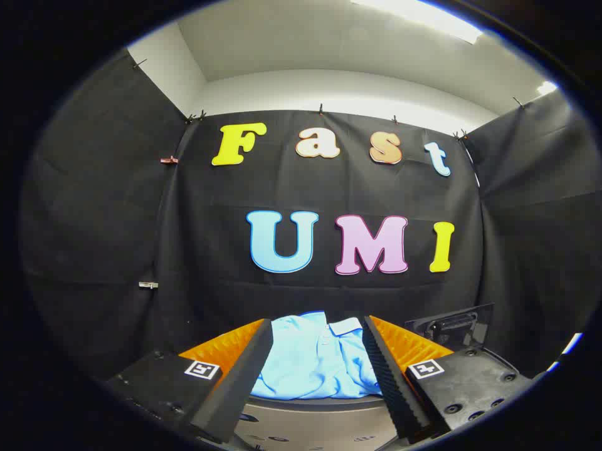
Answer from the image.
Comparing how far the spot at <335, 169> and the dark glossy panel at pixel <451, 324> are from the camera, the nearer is the dark glossy panel at pixel <451, 324>.
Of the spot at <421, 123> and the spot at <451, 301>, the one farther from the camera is the spot at <421, 123>.
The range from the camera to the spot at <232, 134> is one hundred two centimetres.
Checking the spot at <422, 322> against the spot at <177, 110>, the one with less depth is the spot at <422, 322>.
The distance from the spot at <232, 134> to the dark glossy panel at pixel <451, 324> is one hundred thirty-seven centimetres.
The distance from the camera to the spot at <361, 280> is eighty-nine centimetres.
